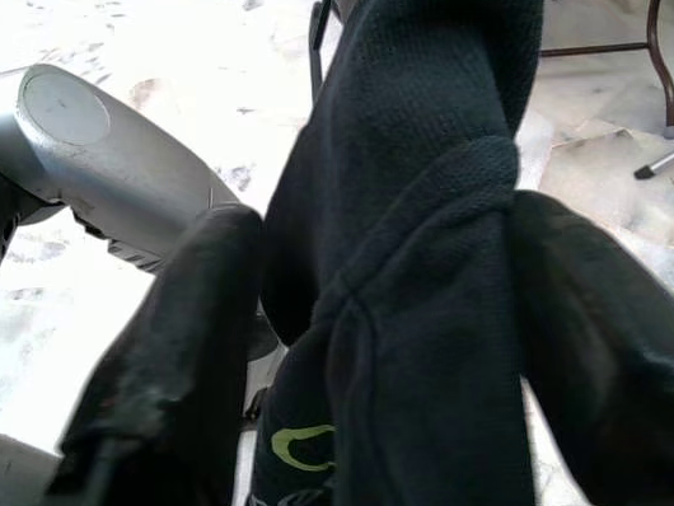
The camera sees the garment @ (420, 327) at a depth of 80 mm.
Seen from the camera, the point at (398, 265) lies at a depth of 83 mm.
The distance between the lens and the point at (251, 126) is 1162 mm.
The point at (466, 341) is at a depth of 76 mm.
